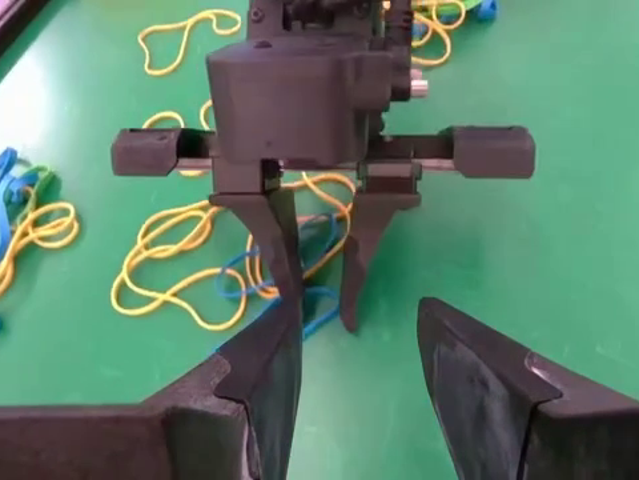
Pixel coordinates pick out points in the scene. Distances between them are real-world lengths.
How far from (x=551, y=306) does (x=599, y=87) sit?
0.539 feet

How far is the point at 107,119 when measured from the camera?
34.7cm

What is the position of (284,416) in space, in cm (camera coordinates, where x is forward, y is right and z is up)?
(8.2, -0.7, -3.4)

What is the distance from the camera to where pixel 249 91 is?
133mm

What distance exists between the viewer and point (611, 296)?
0.207m

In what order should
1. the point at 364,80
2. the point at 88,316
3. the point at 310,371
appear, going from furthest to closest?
the point at 88,316 → the point at 310,371 → the point at 364,80

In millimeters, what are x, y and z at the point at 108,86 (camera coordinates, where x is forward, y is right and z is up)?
(372, -183, 133)

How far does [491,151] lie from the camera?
0.164 meters

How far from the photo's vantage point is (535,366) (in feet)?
0.224

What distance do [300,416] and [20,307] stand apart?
18.9 cm

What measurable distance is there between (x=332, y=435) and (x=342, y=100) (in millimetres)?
146

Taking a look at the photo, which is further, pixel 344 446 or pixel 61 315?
pixel 61 315

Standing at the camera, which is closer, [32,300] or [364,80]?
[364,80]

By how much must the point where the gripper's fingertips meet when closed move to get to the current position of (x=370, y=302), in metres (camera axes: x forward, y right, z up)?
(0.117, 0.017, -0.012)

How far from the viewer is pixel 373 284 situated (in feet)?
0.758

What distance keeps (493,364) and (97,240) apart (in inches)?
10.78

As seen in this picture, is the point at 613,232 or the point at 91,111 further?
the point at 91,111

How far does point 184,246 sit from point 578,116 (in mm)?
258

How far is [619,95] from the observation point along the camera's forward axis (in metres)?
0.272

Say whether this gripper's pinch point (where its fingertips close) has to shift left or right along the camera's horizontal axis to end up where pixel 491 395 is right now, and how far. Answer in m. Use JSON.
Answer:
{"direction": "right", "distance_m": 0.018}

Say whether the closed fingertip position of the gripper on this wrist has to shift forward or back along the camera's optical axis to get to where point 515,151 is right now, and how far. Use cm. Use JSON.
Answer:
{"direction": "forward", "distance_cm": 5.3}

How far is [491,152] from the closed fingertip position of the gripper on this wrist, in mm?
95

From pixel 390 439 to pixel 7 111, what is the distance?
41.3 cm

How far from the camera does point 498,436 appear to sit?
0.219 feet

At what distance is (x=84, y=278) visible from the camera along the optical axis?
0.265 m

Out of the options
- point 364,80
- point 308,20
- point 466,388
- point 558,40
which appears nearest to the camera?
point 466,388

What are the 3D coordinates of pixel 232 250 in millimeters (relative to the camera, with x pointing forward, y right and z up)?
(258, -52, -6)
